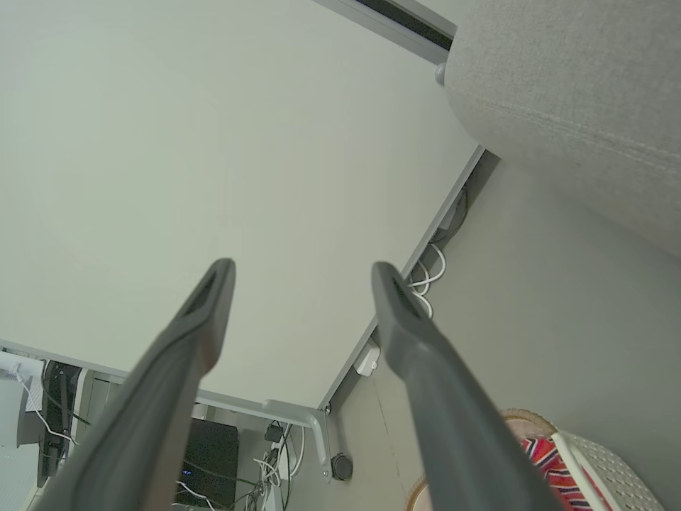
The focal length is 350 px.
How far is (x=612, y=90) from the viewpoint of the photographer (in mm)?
203

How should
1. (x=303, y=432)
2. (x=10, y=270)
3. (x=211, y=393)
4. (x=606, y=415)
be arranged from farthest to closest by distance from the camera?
(x=303, y=432) → (x=211, y=393) → (x=10, y=270) → (x=606, y=415)

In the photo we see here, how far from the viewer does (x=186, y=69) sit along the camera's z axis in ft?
1.93

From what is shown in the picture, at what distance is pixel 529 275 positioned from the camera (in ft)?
2.10

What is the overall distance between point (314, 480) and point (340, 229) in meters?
0.84

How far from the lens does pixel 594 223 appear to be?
56.2 centimetres

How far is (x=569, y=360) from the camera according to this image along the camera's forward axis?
52.8 centimetres

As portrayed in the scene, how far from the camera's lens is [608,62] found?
0.673 ft

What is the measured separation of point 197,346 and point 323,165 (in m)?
0.68

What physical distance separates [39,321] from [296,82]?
2.705 feet

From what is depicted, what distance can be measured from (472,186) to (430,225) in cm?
14.5

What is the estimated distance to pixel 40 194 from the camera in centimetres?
63.6

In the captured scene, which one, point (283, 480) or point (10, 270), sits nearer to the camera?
point (10, 270)

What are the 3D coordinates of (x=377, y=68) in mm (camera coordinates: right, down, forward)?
(68, -351, 652)

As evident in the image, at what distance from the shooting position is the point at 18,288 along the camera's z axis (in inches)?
28.19

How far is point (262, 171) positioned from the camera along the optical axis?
27.52 inches

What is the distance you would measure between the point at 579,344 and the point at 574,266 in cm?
12.2

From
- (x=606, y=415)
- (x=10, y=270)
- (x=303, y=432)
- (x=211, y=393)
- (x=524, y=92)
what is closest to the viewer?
(x=524, y=92)

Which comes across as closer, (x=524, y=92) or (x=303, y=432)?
(x=524, y=92)

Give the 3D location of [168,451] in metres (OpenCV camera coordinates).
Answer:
(-0.031, 0.036, 0.059)

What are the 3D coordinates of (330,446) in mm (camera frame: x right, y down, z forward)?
(-33, 593, 1072)

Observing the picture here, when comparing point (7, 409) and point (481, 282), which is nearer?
point (481, 282)

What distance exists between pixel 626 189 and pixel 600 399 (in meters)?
0.38
